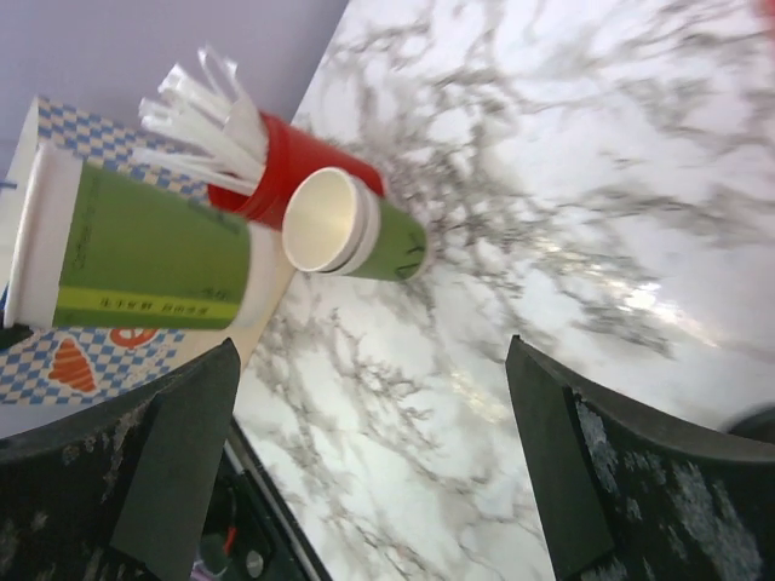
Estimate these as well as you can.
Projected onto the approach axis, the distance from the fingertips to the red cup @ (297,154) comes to 30 cm.
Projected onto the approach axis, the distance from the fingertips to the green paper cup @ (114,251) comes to 7 cm.
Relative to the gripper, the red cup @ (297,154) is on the left.
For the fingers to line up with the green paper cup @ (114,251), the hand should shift 11 cm to the left.
